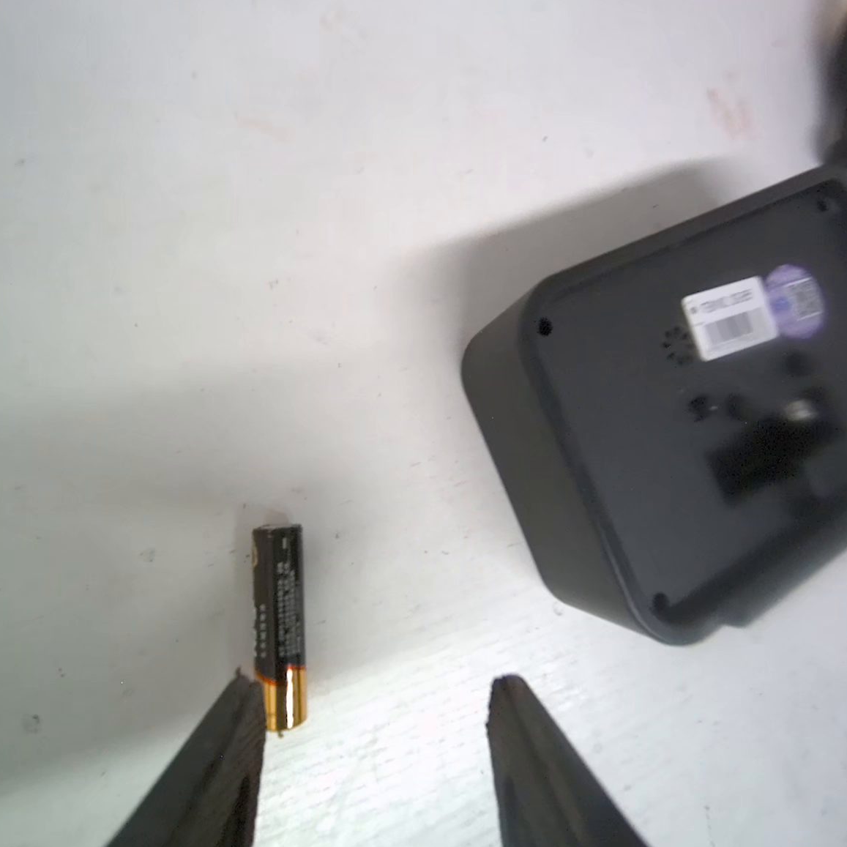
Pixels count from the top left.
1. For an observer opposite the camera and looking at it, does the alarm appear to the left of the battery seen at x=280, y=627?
yes
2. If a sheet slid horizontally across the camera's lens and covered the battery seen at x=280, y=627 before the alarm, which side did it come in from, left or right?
left
